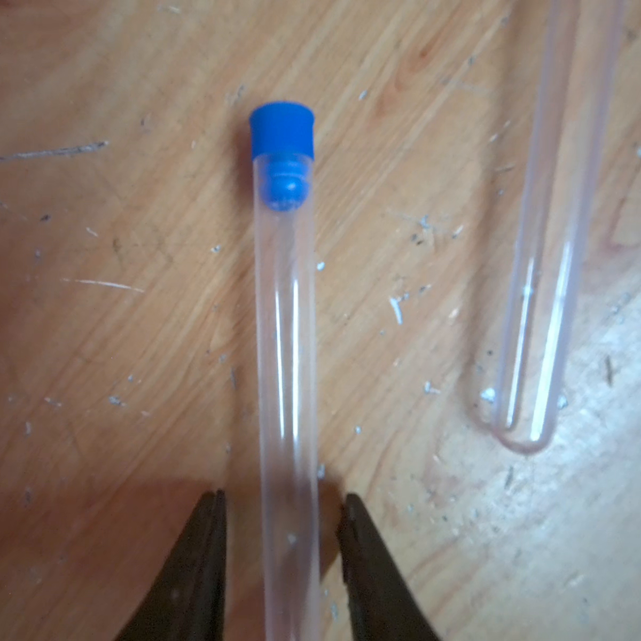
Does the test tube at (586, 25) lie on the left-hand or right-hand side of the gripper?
right

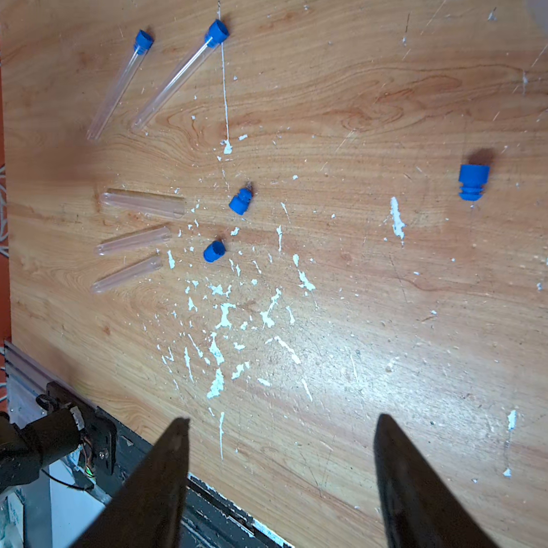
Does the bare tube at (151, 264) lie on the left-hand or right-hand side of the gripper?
left

